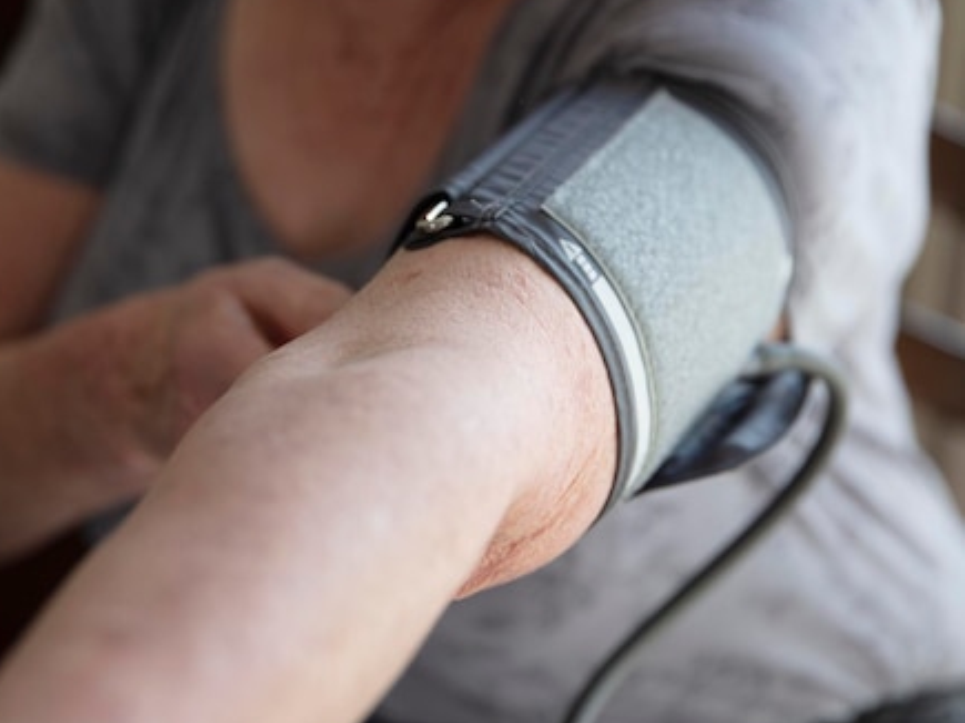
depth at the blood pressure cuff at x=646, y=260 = 87 cm.
